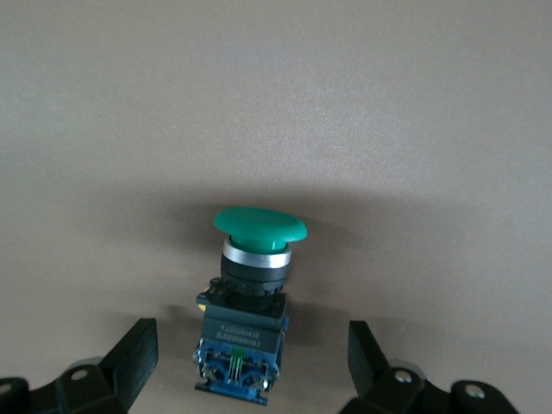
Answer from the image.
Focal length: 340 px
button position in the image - [259, 227]
